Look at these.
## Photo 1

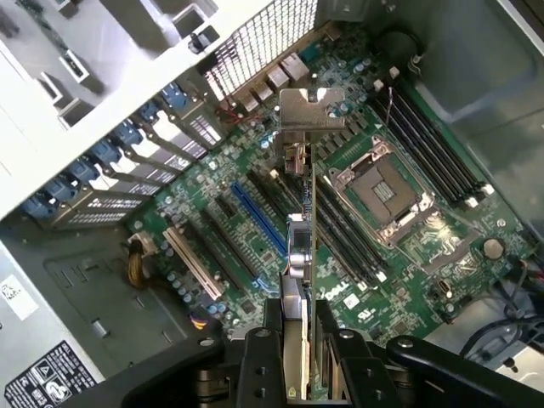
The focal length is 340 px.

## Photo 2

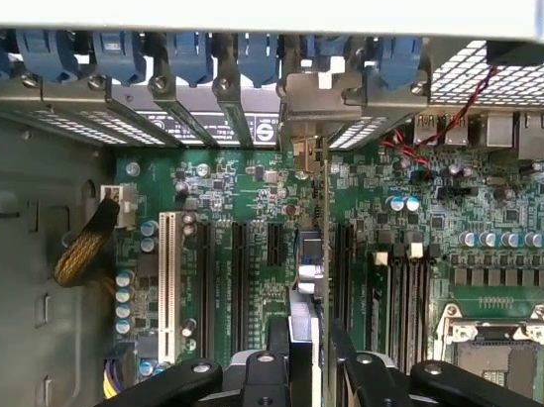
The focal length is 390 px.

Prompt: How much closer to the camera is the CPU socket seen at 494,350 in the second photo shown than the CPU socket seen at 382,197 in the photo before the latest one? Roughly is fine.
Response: 11 cm.

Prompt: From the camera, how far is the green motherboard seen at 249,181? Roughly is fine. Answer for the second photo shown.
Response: 23 cm.

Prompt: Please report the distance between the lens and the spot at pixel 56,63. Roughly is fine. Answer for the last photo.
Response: 11 cm.

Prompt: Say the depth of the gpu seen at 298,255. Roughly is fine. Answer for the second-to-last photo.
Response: 15 cm.

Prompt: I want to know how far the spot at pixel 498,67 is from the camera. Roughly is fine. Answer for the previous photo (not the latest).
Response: 24 cm.

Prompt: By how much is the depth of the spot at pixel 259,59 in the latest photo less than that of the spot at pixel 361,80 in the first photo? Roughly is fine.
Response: 23 cm.

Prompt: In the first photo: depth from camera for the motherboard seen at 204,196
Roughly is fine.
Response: 35 cm.

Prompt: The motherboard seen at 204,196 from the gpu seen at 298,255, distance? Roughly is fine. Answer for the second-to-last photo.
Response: 22 cm.

